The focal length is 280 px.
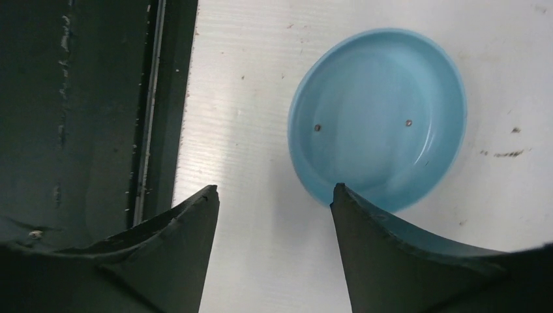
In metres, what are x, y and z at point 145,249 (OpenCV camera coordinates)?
(-0.032, 0.022, 0.069)

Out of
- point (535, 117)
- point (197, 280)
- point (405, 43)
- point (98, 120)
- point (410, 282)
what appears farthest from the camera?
point (98, 120)

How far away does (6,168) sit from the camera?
0.750 feet

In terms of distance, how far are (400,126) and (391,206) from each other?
0.055 meters

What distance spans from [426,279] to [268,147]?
0.520 ft

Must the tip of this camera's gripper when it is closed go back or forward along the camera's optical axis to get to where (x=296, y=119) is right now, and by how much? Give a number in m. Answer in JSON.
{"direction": "forward", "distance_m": 0.024}

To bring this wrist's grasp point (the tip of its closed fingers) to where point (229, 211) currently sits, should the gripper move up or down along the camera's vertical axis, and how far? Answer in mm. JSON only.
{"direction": "down", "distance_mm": 22}

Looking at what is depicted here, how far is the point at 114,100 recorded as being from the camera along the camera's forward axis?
216 mm

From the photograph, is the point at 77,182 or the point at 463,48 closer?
the point at 463,48

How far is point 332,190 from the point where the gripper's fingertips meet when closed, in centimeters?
5.3

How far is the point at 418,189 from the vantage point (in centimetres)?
18.6

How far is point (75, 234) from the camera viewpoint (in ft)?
0.747

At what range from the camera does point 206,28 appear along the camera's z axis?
204 mm

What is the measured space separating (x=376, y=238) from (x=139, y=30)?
0.722 ft

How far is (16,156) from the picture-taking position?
0.744 ft

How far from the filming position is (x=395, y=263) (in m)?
0.072

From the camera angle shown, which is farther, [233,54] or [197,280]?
[233,54]

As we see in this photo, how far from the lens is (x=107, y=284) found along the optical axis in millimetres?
53

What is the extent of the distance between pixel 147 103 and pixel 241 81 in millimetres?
75

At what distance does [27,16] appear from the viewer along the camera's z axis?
21.7 centimetres

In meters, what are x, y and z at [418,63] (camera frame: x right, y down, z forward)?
(0.088, -0.060, 0.174)

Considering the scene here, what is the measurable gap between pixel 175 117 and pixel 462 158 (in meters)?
0.210

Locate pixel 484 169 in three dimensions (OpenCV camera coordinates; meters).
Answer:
(0.144, 0.008, 0.193)

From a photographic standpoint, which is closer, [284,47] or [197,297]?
[197,297]

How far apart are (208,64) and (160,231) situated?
153 millimetres

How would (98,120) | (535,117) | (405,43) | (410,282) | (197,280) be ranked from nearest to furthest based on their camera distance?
(410,282) → (197,280) → (405,43) → (535,117) → (98,120)

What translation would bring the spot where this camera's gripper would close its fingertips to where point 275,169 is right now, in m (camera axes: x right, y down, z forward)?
(0.000, -0.010, 0.059)
